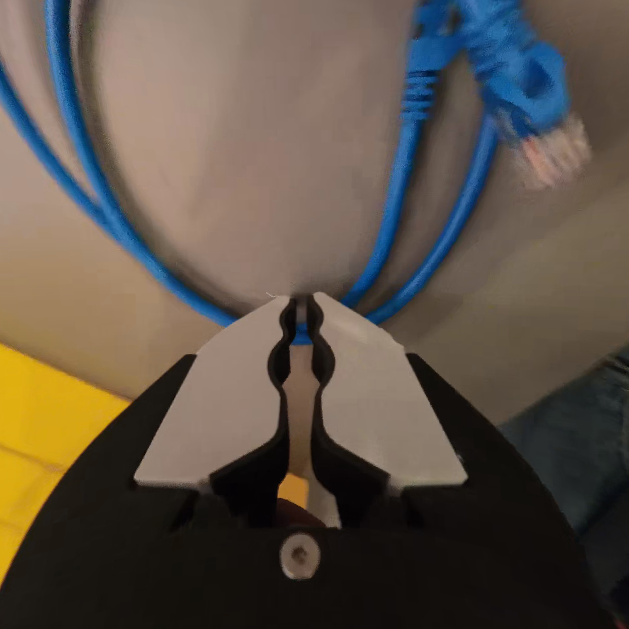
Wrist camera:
Relative to the camera, point [46, 210] sits at a depth of 13.7 centimetres.
Of point [407, 59] and point [372, 297], the one farther from the camera is point [372, 297].
The distance between the lens and point [98, 330] is 17.1 centimetres.
With point [554, 45] set to zero depth, point [473, 397] sits at 7.1 centimetres.
Point [571, 51] appears at a camera distance of 9.3 centimetres.
The vector from point [473, 397] to point [407, 59] has a length of 13.9 centimetres.
As the crow flies, point [46, 210] to point [98, 330] is 6.2 centimetres.
